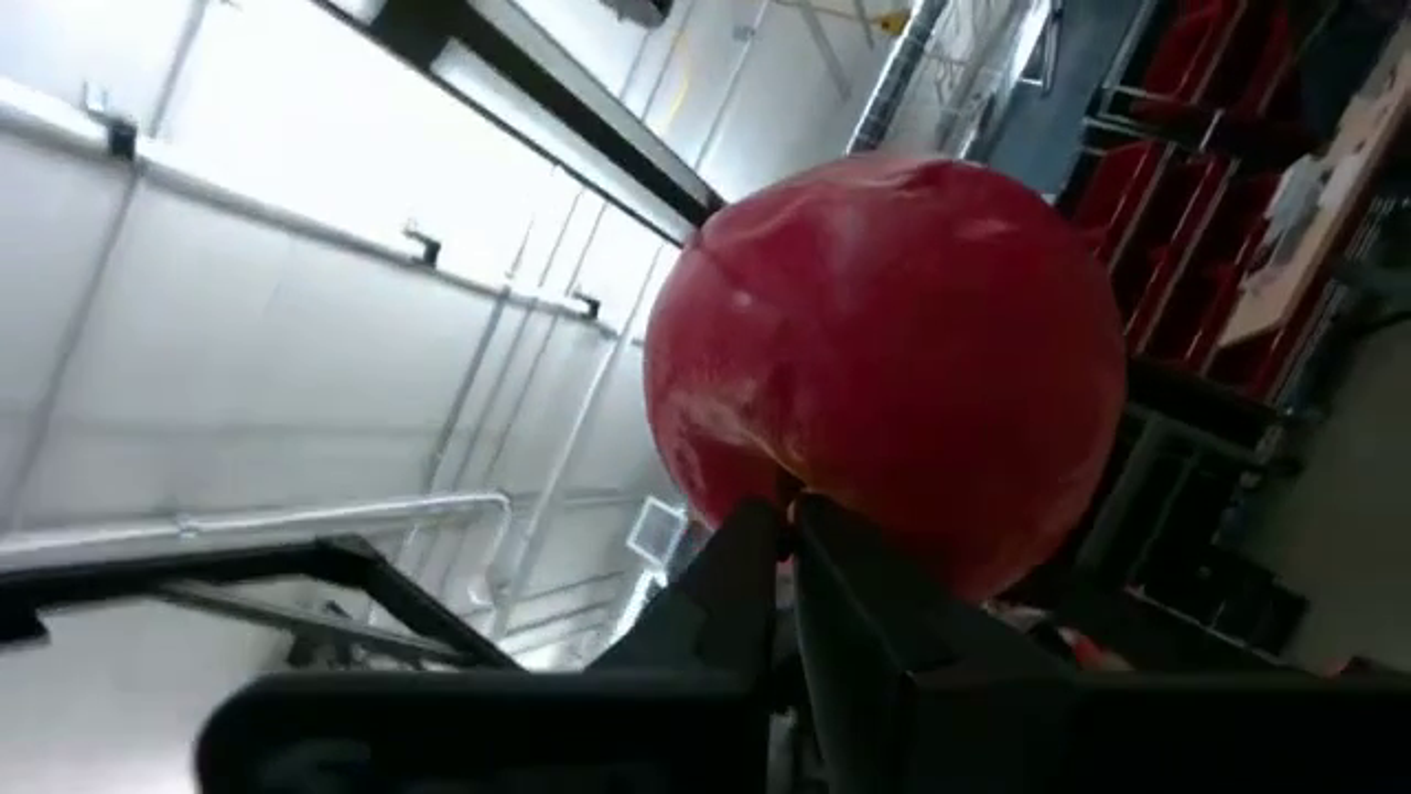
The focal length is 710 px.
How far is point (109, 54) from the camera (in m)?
1.532
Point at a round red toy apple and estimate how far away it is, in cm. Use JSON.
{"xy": [885, 331], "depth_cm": 10.2}
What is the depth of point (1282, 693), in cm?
3.4
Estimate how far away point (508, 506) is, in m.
3.218
